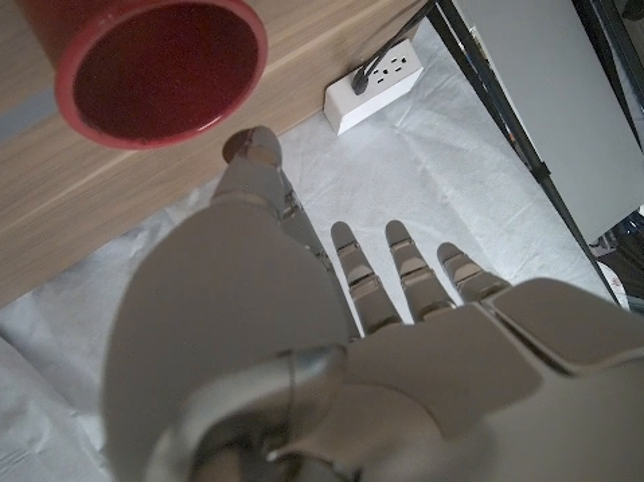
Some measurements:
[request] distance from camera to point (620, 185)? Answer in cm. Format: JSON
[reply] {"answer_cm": 128.3}
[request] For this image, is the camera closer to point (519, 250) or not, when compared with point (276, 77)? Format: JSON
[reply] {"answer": false}
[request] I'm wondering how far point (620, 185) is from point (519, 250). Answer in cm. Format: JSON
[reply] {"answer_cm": 131.7}
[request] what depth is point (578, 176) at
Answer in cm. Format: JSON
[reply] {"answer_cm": 126.3}
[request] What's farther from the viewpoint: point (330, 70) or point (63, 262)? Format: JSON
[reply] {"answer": "point (63, 262)"}
